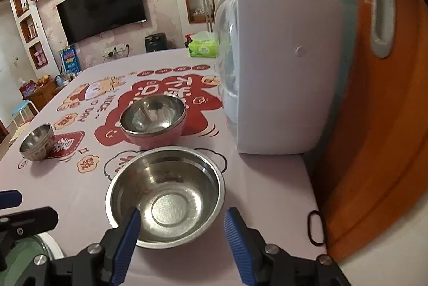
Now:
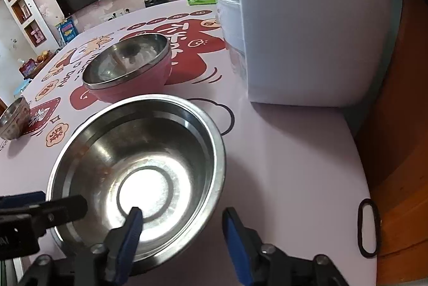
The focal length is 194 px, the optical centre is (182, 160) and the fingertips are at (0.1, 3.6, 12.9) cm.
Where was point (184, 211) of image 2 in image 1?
[197, 219]
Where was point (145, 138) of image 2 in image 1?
[171, 174]
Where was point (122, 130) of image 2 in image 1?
[155, 168]
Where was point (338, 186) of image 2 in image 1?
[295, 205]
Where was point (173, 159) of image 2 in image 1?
[190, 188]
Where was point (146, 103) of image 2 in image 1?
[174, 152]
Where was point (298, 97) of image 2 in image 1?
[271, 150]
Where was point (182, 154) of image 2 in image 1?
[196, 185]
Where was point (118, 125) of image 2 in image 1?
[152, 164]
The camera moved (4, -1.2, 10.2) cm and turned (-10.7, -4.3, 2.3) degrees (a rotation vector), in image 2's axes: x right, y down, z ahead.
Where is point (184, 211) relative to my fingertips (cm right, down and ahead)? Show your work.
Match in image 1: (197, 219)
Lens distortion: small
Without the rotation = (197, 219) rotated by (10.7, 4.3, -2.3) degrees = (213, 181)
Disparity in y = 181 - 211 = -30 px
Pixels from centre = 181 - 160 = 21 px
Depth = (focal length × move down - pixels from centre × move ahead) / disparity = (194 × (-1.2) - 21 × 10.2) / (-30) = (-232.8 - 214.2) / (-30) = -447 / (-30) = 14.9 cm
Right of the camera = (x - centre x) × depth / focal length = (184 - 182) × 14.9 / 194 = 0.2 cm
Down from the camera = (y - centre y) × depth / focal length = (211 - 160) × 14.9 / 194 = 3.9 cm
Offset = (right, down, depth) - fingertips = (0.2, 3.9, 14.9) - (0.1, 3.6, 12.9) = (0.1, 0.3, 2.0) cm
Would the fingertips close on that exact spot? no
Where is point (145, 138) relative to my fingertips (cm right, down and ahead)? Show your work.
Match in image 1: (171, 174)
Lens distortion: small
Without the rotation = (171, 174) rotated by (10.7, 4.3, -2.3) degrees = (185, 138)
Disparity in x = 185 - 145 = 40 px
Pixels from centre = 185 - 182 = 3 px
Depth = (focal length × move right - pixels from centre × move ahead) / disparity = (194 × 4 - 3 × 10.2) / 40 = (776 - 30.6) / 40 = 745.4 / 40 = 18.6 cm
Right of the camera = (x - centre x) × depth / focal length = (145 - 182) × 18.6 / 194 = -3.5 cm
Down from the camera = (y - centre y) × depth / focal length = (138 - 160) × 18.6 / 194 = -2.1 cm
Offset = (right, down, depth) - fingertips = (-3.5, -2.1, 18.6) - (0.1, 3.6, 12.9) = (-3.6, -5.7, 5.7) cm
Would the fingertips close on that exact spot? no
